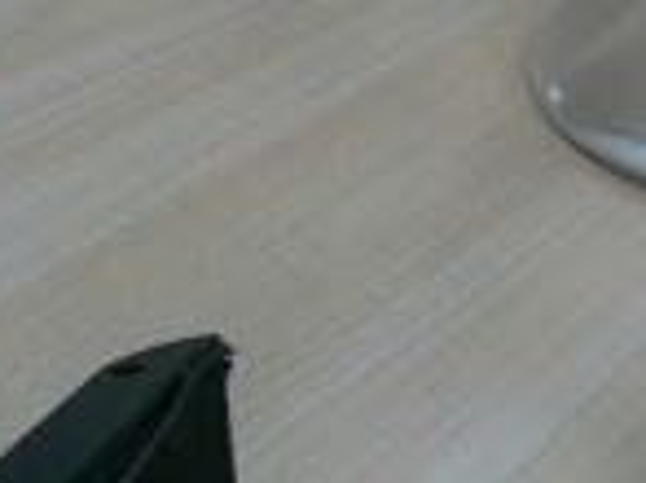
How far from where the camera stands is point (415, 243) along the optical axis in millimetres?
174

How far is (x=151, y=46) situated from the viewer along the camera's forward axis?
0.692ft

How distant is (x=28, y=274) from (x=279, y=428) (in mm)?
52

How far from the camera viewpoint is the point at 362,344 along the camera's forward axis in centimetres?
16.1

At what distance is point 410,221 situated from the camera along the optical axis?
178 millimetres

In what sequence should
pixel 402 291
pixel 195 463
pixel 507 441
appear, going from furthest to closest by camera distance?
pixel 402 291, pixel 507 441, pixel 195 463

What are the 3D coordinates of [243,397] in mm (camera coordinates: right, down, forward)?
(-12, 25, 155)

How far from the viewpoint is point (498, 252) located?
0.566 feet

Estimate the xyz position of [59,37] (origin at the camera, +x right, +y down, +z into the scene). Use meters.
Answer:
(-0.052, -0.041, 0.213)

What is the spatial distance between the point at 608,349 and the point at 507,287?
0.83 inches

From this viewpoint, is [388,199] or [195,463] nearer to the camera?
[195,463]

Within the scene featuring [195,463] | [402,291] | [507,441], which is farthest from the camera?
[402,291]

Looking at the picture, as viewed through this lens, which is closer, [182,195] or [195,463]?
[195,463]

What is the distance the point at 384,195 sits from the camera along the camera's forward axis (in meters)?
0.182

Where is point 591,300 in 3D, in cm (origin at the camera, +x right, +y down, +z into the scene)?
(4.8, 1.0, 16.4)

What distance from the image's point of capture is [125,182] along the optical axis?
0.186 meters

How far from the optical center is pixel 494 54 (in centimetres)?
20.8

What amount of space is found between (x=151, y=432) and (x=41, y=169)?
0.116m

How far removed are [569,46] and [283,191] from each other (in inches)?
2.37

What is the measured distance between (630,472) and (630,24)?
7.8 cm

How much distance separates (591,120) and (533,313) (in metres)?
0.045

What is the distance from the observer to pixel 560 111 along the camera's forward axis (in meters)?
0.190
